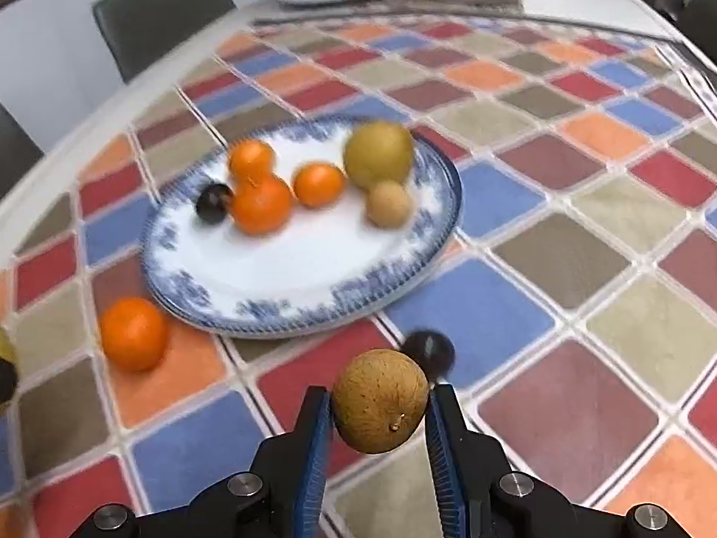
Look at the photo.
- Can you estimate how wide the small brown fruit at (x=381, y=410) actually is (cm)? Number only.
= 2.3
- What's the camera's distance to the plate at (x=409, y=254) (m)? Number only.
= 0.250
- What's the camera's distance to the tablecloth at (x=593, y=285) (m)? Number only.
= 0.238
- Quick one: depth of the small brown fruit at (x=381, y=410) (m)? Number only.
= 0.105
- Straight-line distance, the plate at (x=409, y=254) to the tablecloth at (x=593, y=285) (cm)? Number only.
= 10.7
